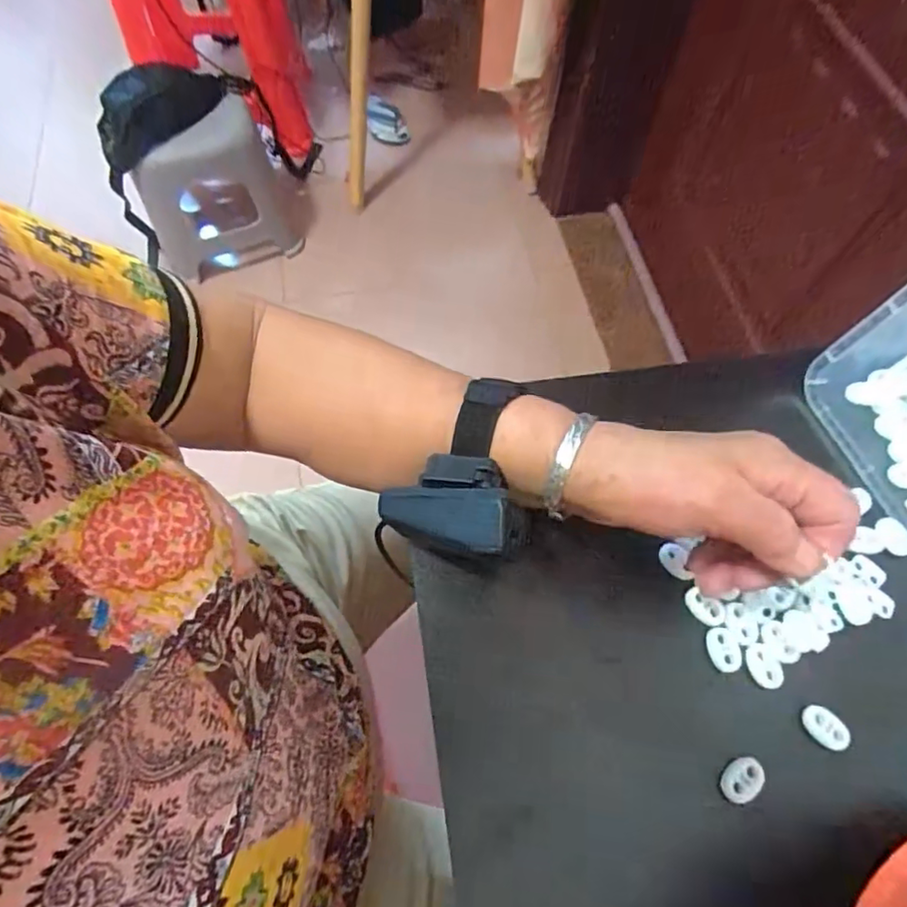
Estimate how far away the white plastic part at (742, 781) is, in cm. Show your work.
Edges: (742, 756), (742, 806)
Actual span ~ 2.4 cm
Apparent span = 806 - 756 = 50 px
Focal length ~ 560 px
Depth = focal length * actual span / apparent span = 560 * 2.4 / 50 = 26.9 cm
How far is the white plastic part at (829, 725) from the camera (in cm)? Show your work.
Edges: (804, 708), (847, 748)
Actual span ~ 3.0 cm
Apparent span = sqrt((847 - 804)**2 + (748 - 708)**2) = 59 px
Depth = focal length * actual span / apparent span = 560 * 3.0 / 59 = 28.5 cm
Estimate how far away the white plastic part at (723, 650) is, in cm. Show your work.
Edges: (723, 627), (723, 673)
Actual span ~ 2.4 cm
Apparent span = 673 - 627 = 46 px
Depth = focal length * actual span / apparent span = 560 * 2.4 / 46 = 29.2 cm
